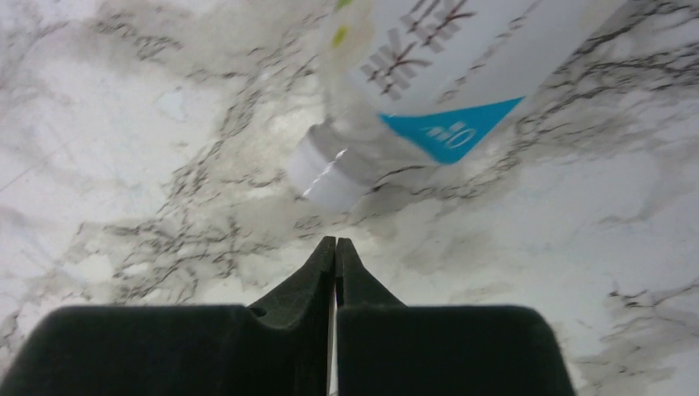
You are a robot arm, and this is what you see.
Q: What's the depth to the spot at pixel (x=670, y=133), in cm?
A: It's about 14.0 centimeters away.
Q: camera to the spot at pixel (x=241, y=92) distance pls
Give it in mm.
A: About 159 millimeters.
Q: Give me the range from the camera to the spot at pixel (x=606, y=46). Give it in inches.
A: The camera is 5.2 inches from the spot at pixel (x=606, y=46).
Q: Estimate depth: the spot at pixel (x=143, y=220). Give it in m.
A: About 0.190 meters.
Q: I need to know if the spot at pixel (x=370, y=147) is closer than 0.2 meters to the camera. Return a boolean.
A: True
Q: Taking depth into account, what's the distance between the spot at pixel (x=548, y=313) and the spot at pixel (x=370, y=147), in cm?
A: Roughly 12.8 centimeters.
